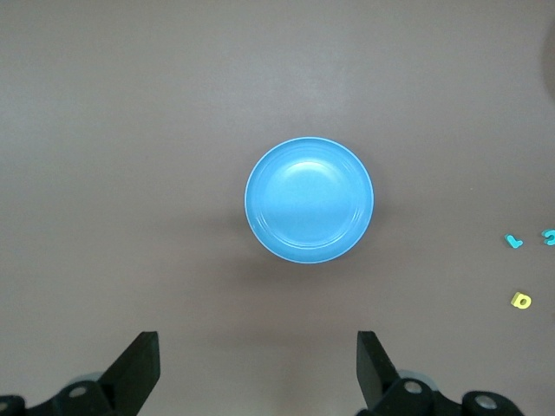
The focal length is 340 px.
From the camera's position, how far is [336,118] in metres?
0.513

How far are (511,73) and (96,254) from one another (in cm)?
71.5

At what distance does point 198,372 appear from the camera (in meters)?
0.609

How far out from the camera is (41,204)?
1.835 feet

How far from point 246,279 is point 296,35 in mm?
391

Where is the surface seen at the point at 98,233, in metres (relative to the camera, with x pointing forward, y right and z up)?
(0.565, -0.308, -0.037)

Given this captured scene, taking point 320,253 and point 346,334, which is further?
point 346,334

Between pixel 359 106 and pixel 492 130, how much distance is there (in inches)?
8.08

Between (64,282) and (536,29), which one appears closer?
(536,29)

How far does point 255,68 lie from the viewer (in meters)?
0.503

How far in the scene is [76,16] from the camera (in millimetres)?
498

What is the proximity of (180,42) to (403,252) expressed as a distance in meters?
0.479

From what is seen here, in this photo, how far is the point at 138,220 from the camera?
0.558 meters

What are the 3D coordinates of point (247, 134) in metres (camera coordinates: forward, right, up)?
(0.523, -0.051, 0.120)

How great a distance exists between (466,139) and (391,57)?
17.0cm

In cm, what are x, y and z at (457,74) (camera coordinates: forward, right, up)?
(49.3, 26.2, 20.4)

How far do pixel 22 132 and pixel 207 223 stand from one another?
1.083ft

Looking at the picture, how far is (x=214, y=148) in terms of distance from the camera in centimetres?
52.9

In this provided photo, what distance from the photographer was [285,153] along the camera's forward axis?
1.693 feet

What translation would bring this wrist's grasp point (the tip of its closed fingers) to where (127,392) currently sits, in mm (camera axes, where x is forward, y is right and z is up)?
(-45, -44, -3)

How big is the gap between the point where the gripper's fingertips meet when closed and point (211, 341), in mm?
477

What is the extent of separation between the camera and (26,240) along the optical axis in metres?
0.573

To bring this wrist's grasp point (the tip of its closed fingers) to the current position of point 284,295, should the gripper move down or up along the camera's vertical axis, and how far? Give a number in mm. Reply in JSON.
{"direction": "down", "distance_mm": 80}

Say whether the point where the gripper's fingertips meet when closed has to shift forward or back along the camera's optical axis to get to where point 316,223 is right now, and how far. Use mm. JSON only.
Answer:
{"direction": "forward", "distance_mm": 375}
